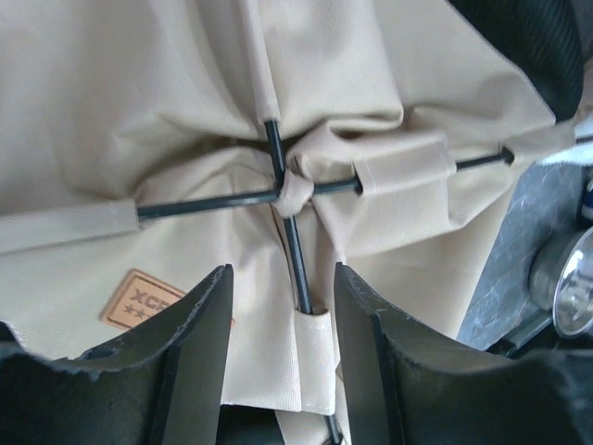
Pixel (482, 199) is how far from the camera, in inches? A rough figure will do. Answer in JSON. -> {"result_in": 11}
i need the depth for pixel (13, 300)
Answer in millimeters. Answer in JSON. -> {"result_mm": 177}
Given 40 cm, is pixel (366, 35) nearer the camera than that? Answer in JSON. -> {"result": true}
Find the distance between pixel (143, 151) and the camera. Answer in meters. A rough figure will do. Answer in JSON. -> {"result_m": 0.18}
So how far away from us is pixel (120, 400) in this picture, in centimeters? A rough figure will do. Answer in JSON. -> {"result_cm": 5}
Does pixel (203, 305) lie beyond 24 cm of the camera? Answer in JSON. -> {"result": false}
